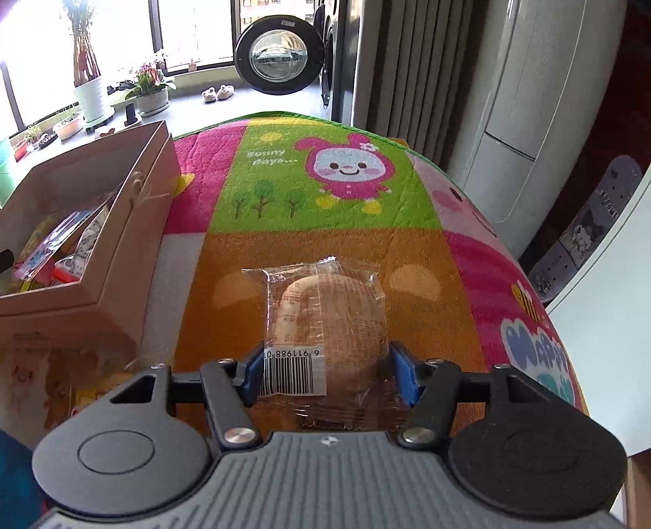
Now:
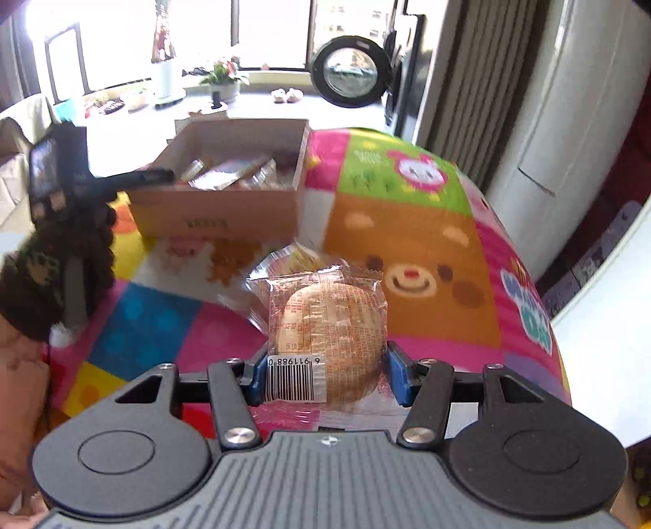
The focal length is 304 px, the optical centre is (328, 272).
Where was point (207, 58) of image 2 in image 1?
[130, 70]
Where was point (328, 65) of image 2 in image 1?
[254, 53]
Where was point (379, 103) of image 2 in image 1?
[316, 82]
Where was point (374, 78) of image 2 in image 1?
[305, 58]
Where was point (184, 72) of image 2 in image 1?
[110, 89]
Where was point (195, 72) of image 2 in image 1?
[122, 86]
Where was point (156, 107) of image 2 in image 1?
[87, 131]
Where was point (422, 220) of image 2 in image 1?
[351, 259]
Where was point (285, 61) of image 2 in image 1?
[213, 57]
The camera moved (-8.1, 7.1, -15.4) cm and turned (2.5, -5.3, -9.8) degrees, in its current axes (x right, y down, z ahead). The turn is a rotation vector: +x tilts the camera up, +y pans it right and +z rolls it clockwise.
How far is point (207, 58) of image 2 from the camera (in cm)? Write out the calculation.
Same point in image 1: (130, 70)
Lens distortion: too large to triangulate
Estimated depth ≈ 184.6 cm
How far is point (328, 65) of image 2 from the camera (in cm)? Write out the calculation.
Same point in image 1: (254, 53)
Lens distortion: too large to triangulate
Estimated depth ≈ 156.8 cm
